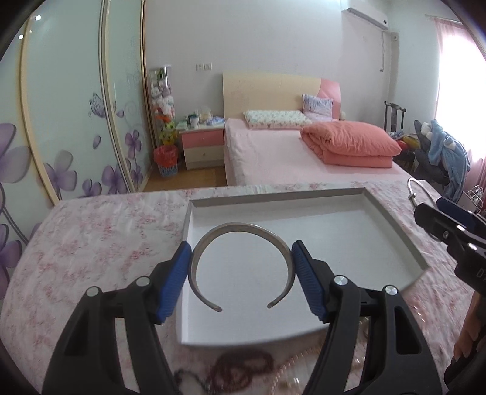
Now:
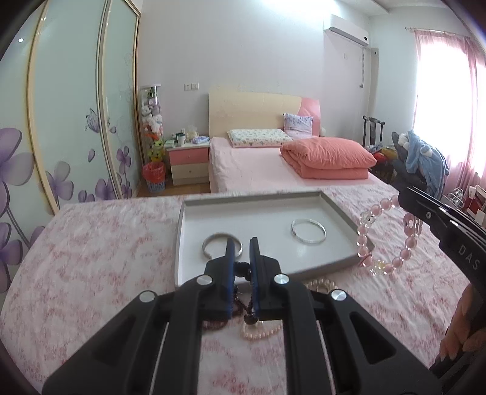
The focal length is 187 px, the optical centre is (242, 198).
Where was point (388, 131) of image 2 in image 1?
[409, 118]
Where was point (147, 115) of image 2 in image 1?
[157, 97]
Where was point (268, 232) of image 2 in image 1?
hidden
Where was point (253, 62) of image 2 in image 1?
[269, 41]
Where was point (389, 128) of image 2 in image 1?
[410, 115]
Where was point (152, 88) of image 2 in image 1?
[162, 69]
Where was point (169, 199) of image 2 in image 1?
[174, 195]
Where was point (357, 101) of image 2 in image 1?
[378, 86]
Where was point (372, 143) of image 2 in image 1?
[393, 130]
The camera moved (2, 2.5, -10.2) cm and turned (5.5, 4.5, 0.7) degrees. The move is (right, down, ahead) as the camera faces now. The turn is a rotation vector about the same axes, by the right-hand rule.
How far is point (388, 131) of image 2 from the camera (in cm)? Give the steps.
In image 1: (409, 118)
Lens distortion: too large to triangulate
Depth ≈ 208.9 cm
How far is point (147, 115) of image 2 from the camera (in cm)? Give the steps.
In image 1: (157, 97)
Lens distortion: too large to triangulate
Depth ≈ 171.1 cm
